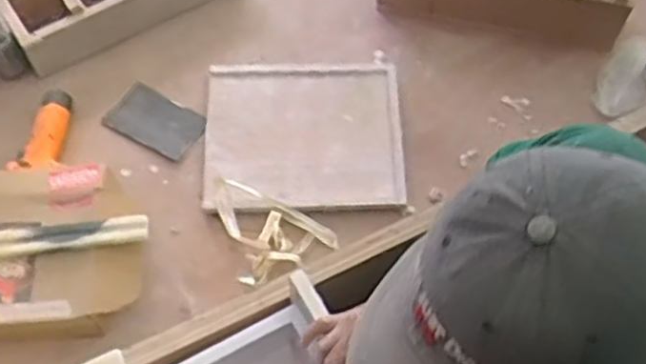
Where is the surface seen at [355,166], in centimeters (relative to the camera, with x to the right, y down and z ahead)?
(5.4, -2.6, 122.2)

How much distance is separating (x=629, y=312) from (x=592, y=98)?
2.895 ft

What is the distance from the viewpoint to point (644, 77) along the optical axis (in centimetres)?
124.9

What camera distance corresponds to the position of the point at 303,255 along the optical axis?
1154mm

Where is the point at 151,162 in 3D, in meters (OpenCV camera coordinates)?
(-0.286, -0.033, 1.250)

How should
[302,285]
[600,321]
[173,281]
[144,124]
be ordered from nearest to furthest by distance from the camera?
1. [600,321]
2. [302,285]
3. [173,281]
4. [144,124]

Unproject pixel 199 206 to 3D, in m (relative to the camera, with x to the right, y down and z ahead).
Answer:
(-0.198, 0.039, 1.199)

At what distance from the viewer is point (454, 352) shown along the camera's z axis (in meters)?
0.499

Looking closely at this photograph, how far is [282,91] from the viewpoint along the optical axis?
4.268 ft

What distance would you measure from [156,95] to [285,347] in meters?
0.506

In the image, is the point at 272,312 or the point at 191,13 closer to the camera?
the point at 272,312

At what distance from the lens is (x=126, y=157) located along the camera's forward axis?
1.261 meters

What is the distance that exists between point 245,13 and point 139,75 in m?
0.227

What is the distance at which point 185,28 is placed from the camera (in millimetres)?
1341

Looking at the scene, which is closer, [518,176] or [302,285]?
[518,176]

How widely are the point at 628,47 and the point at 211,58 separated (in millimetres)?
741

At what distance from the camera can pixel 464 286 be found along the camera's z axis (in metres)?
0.471

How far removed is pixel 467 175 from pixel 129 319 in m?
0.570

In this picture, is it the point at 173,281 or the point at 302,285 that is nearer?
the point at 302,285

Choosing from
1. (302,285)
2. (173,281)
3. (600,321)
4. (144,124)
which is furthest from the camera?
(144,124)

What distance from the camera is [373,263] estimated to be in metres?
1.100

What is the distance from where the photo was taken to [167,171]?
1.237 m

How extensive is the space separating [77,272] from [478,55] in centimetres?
77.7
